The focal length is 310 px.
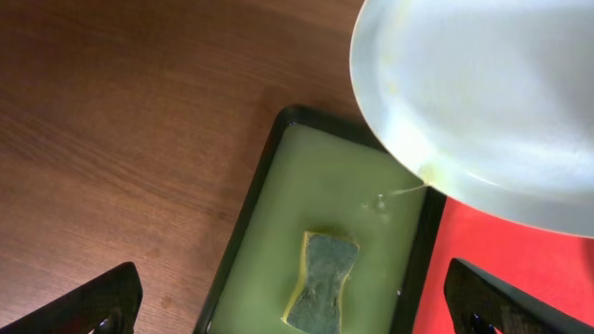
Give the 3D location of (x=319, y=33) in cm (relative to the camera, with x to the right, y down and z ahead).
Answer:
(2.8, -17.0, 39.7)

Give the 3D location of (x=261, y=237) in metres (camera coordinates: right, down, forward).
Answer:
(-0.038, 0.075, 0.329)

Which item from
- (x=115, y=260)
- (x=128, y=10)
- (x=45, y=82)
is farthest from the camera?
(x=128, y=10)

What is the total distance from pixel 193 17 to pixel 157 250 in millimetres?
289

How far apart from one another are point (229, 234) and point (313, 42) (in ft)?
0.84

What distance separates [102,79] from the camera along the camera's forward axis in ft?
1.22

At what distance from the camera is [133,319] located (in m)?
0.09

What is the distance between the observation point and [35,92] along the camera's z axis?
36.4 centimetres

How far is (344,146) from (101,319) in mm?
303

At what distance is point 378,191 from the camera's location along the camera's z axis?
1.128 feet

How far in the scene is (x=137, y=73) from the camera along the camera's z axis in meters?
0.38

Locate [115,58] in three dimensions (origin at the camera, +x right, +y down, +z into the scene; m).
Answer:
(-0.224, -0.133, 0.379)

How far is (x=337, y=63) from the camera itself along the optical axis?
15.25 inches

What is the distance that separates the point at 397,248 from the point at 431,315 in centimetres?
7.5

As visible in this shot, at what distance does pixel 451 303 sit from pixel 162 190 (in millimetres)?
317

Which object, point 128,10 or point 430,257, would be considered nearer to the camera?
point 430,257

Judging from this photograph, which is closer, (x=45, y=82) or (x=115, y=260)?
(x=115, y=260)

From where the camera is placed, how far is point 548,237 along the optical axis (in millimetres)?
341

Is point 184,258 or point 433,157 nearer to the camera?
point 433,157

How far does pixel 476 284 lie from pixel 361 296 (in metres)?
0.26

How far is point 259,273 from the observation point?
0.32 metres

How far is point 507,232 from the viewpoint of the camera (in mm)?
341

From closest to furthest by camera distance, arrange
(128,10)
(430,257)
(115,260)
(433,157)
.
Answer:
(433,157) → (430,257) → (115,260) → (128,10)
